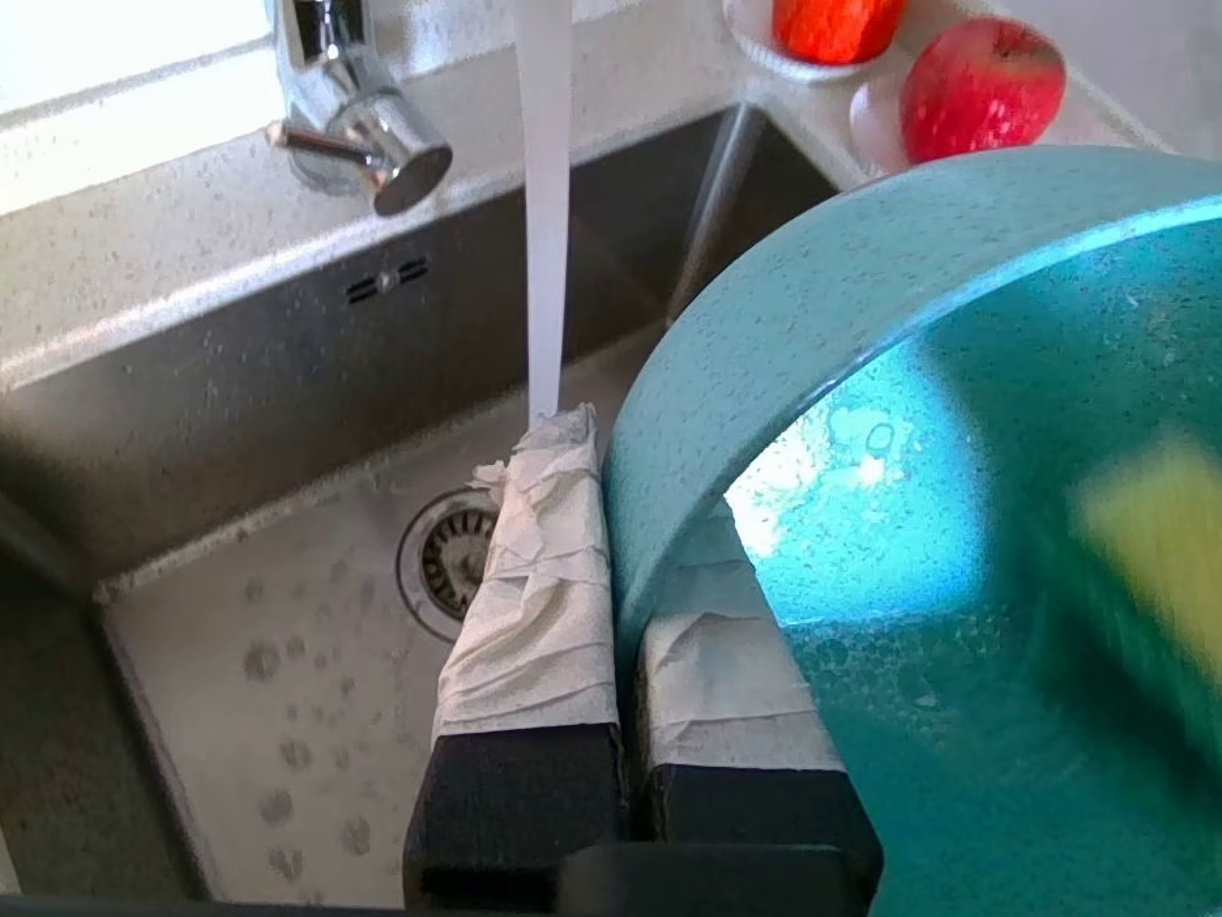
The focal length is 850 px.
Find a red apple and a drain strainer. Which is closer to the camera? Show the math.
Red apple: at (988, 73), depth ≈ 42.5 cm
Drain strainer: at (448, 533), depth ≈ 60.0 cm
Comparison: 42.5 < 60.0
Closer: red apple
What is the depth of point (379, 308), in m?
0.490
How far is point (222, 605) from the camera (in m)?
0.564
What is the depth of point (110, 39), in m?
0.397
